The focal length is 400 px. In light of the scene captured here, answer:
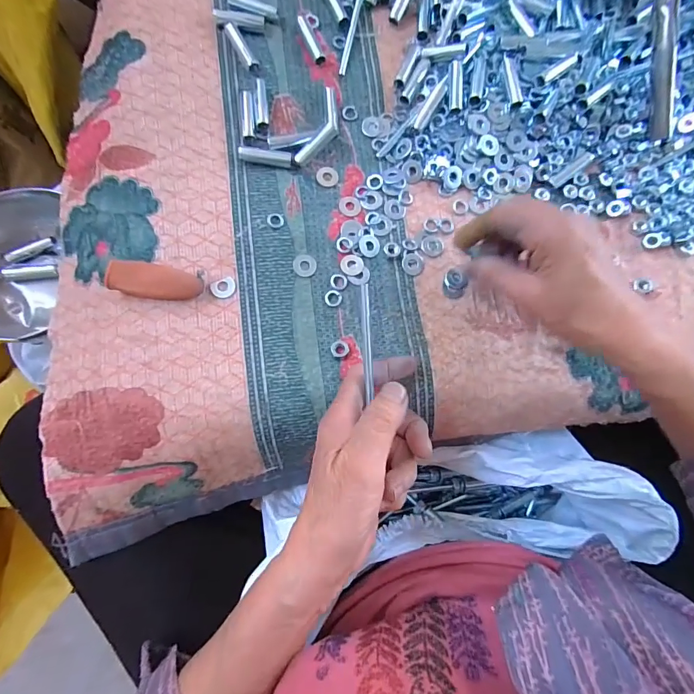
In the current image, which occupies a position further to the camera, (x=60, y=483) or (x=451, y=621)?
(x=60, y=483)

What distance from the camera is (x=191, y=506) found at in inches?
12.89

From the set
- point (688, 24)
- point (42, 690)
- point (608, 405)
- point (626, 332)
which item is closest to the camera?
point (626, 332)

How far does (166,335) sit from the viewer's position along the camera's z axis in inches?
11.88

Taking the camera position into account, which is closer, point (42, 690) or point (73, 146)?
point (73, 146)

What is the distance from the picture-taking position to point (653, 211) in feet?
1.16

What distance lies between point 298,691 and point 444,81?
1.471 ft

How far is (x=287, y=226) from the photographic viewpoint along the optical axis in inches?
12.89

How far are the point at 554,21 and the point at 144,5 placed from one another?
36.0 cm

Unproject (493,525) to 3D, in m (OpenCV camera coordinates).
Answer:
(0.140, 0.172, 0.385)

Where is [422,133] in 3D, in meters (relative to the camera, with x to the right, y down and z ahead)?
(0.065, -0.185, 0.347)

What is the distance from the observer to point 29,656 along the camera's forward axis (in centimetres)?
71.2

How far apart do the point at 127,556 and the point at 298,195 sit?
14.01 inches

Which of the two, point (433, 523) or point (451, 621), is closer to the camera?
point (451, 621)

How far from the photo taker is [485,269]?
0.962 feet

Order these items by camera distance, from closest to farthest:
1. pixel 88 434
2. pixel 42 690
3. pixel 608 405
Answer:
1. pixel 88 434
2. pixel 608 405
3. pixel 42 690

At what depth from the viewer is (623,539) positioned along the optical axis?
362mm

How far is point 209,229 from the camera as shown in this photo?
31.9cm

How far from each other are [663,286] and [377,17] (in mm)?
349

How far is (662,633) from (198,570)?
370 millimetres

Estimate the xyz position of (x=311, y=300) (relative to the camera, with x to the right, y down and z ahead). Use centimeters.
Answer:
(-2.8, -3.7, 32.1)

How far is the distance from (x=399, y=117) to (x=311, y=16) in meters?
0.12

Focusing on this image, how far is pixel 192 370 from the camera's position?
0.30 meters
